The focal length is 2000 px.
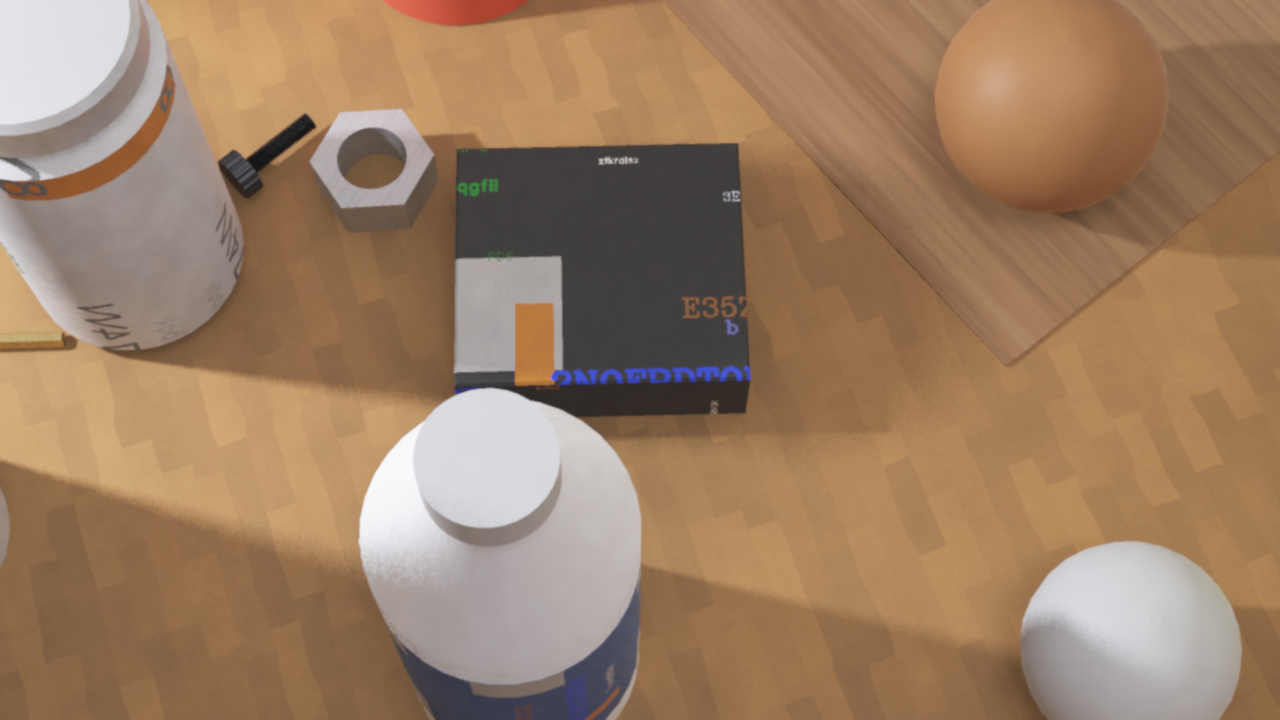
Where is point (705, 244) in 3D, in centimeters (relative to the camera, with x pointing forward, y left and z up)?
(57.1, -1.9, 3.3)

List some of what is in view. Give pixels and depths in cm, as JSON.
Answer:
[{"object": "ball", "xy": [1051, 101], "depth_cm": 55.0}, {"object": "bolt", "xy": [262, 156], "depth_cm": 60.2}]

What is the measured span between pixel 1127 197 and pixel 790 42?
115mm

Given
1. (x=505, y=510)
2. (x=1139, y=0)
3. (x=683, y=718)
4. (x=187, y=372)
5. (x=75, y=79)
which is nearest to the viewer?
(x=505, y=510)

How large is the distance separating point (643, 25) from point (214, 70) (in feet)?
0.444

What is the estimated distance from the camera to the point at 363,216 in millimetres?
593

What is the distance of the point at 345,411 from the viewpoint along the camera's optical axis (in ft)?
1.906

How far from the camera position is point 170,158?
51.1 cm

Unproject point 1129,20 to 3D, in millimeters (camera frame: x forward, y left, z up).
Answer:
(562, -138, 96)

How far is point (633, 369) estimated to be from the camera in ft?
1.826

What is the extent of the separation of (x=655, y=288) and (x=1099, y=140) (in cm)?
13.0

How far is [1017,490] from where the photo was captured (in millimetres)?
573

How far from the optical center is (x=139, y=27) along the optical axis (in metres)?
0.478

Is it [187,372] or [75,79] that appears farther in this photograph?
[187,372]

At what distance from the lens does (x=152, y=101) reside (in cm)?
49.0

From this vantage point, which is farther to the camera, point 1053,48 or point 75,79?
point 1053,48

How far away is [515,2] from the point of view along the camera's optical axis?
2.062ft
